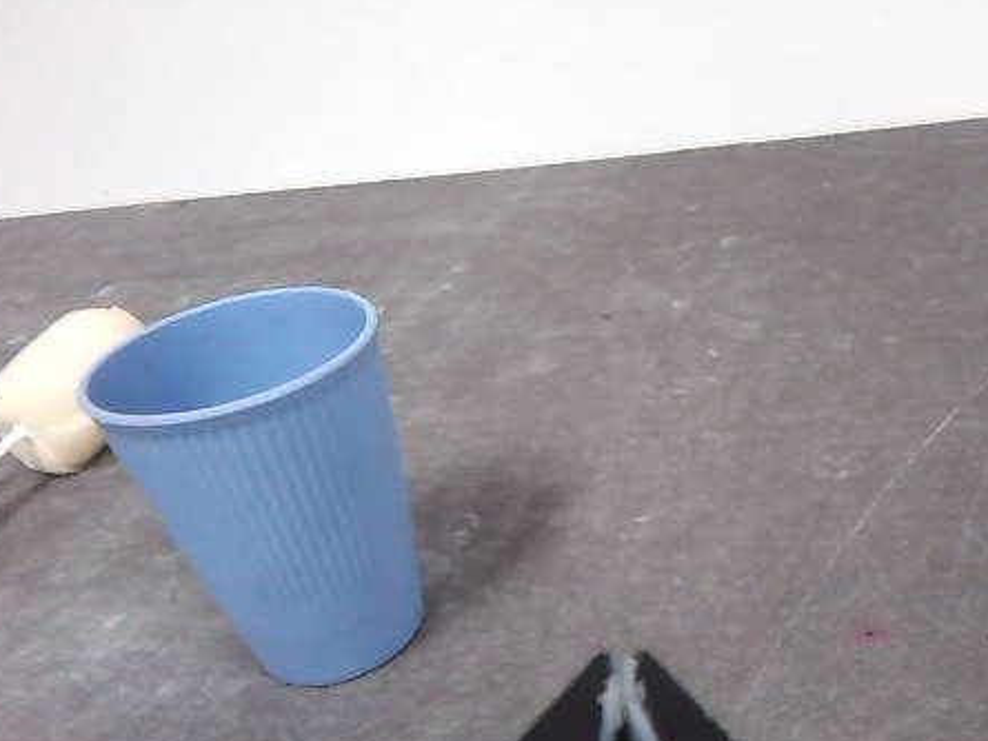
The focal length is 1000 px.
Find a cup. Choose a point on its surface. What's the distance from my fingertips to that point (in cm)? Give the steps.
Where the fingertips would meet: at (622, 678), depth ≈ 13.4 cm
Cup: at (243, 411), depth ≈ 25.7 cm
Ahead = object depth - fingertip depth = 25.7 - 13.4 = 12.3 cm
Right of the fingertips ≈ -9.7 cm
Down from the fingertips ≈ -4.5 cm
Distance = √(ahead² + right² + down²) = √(12.3² + (-9.7)² + (-4.5)²) = 16.3 cm
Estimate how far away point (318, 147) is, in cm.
78.3
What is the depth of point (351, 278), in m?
0.620
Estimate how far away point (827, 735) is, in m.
0.272
